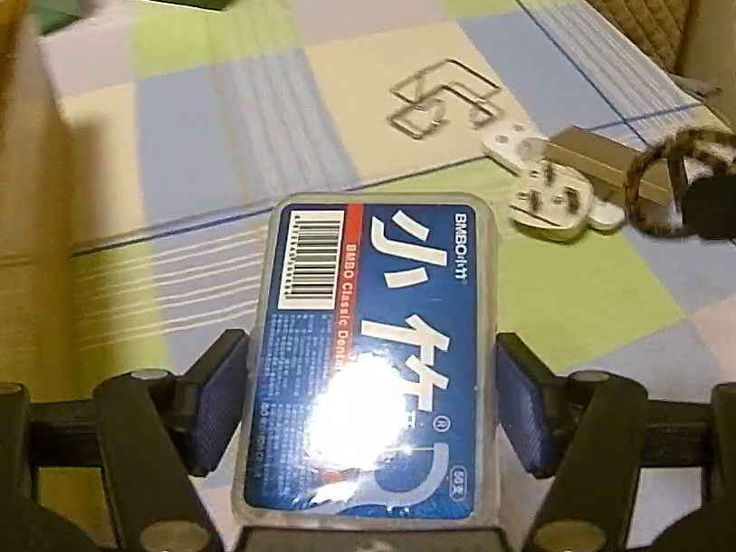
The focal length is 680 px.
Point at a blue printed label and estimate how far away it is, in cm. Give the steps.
Location: (363, 407)
Edges: (259, 355), (478, 363)
Apparent size = sqrt((478 - 259)^2 + (363 - 355)^2) = 219 px
Real size: about 4.7 cm
Depth = focal length * real size / apparent size = 680 * 4.7 / 219 = 14.6 cm
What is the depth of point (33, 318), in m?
0.277
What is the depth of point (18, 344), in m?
0.241
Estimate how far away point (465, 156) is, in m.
0.481
